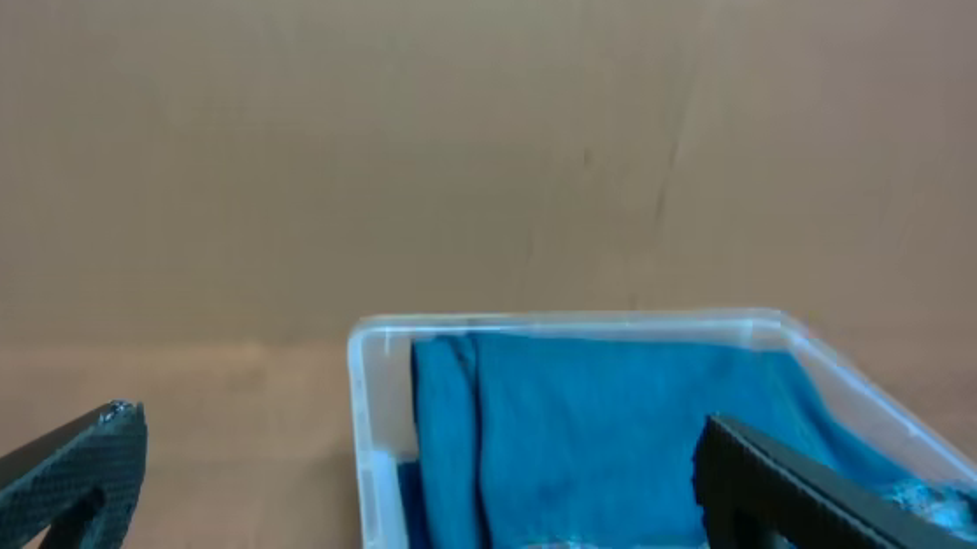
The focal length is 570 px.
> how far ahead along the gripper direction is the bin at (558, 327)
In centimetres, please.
31cm
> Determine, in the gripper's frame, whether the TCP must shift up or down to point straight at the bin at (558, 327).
down
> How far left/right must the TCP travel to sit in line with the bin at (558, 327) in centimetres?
11cm right
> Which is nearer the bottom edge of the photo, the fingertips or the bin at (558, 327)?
the fingertips
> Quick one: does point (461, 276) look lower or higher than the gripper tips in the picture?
higher
